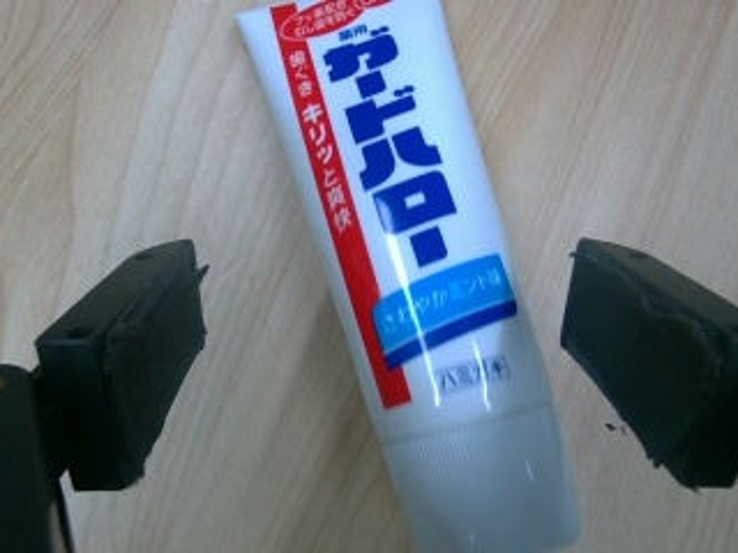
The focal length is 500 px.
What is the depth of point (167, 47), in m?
0.156
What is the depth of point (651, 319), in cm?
7.8
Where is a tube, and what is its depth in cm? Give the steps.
Position in the image: (402, 243)
Edges: (338, 301), (509, 243)
Apparent size = sqrt((509 - 338)^2 + (301 - 243)^2) = 181 px
Physical size ≈ 4.1 cm
Distance from the camera = focal length * physical size / apparent size = 500 * 4.1 / 181 = 11.3 cm
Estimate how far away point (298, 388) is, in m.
0.136
